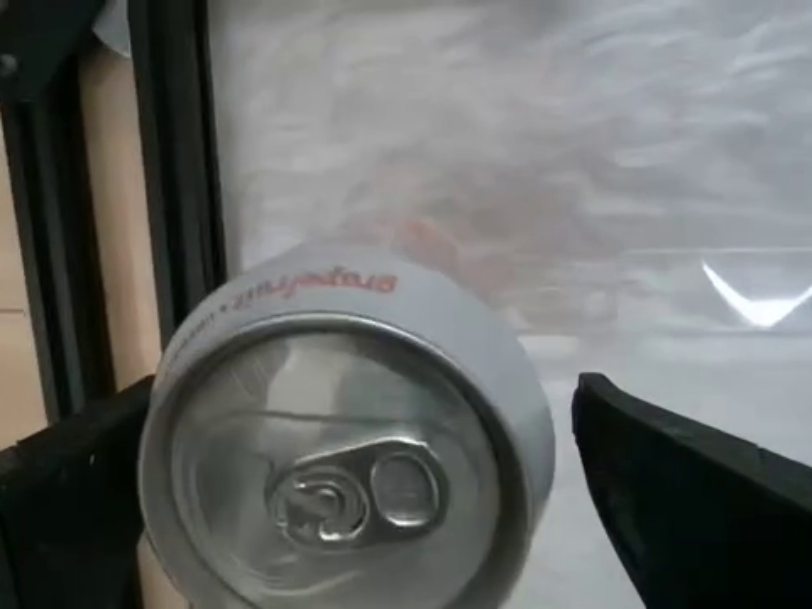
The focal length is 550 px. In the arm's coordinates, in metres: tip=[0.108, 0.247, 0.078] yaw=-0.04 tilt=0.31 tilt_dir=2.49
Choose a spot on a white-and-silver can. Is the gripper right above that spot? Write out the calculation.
White-and-silver can: pixel (349, 438)
Where the gripper would land: (376, 404)
Offset right in the image: about 0.002 m
Offset up in the image: about 0.006 m (as if seen from straight overhead; perspective puts the point's pixel below the landing spot)
Image right, in the arm's axes = (cos(yaw), sin(yaw)) = (cos(-0.04), sin(-0.04)) = (0.999, -0.040)
Image up, in the arm's axes = (-sin(yaw), cos(yaw)) = (0.040, 0.999)
Move = offset right * image right + offset up * image up = 0.002 * (0.999, -0.040) + 0.006 * (0.040, 0.999) = (0.002, 0.006) m
Goal = tip + move = (0.108, 0.247) + (0.002, 0.006) = (0.110, 0.253) m
Distance to move = sqrt(0.002^2 + 0.006^2) = 0.006 m
Lined up (within 0.02 m)? 0.006 < 0.02, so yes
